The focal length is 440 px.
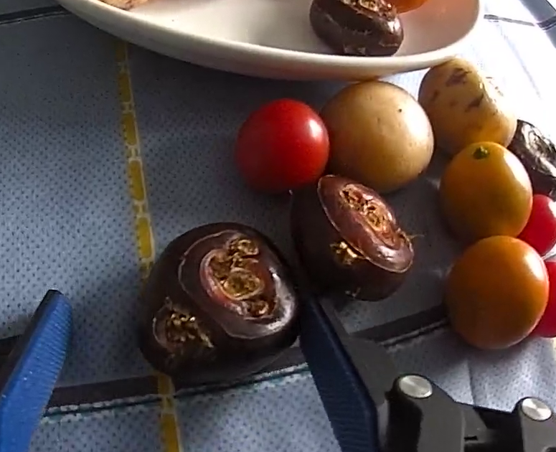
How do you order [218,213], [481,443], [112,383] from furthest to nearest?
[218,213]
[112,383]
[481,443]

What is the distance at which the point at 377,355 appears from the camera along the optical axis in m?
0.09

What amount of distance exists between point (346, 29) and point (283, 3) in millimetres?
45

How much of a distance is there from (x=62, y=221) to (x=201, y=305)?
0.188 ft

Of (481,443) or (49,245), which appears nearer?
(481,443)

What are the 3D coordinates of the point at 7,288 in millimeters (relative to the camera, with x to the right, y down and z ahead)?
(-79, 20, 113)

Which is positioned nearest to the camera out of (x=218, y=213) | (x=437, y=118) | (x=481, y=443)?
(x=481, y=443)

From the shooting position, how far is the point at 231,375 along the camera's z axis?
10.9 cm

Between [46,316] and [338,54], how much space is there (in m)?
0.15

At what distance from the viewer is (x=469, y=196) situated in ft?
0.48

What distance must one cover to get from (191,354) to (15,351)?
0.04 meters

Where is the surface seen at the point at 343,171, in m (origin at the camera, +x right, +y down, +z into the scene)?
(0.022, -0.018, 0.146)

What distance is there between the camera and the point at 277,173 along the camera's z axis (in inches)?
5.29

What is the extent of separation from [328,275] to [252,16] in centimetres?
12.1

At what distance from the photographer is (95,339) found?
0.12 m

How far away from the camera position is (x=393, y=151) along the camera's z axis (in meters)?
0.14

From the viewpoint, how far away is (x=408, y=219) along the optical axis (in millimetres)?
163

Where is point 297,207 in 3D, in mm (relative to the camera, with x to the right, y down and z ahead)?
(6, -5, 131)

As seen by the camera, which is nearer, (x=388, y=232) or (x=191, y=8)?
(x=388, y=232)

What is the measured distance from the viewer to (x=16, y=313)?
0.363ft

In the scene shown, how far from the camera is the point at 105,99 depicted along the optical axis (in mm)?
150

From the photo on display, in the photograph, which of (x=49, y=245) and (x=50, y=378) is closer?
(x=50, y=378)

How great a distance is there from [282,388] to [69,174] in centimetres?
9.6
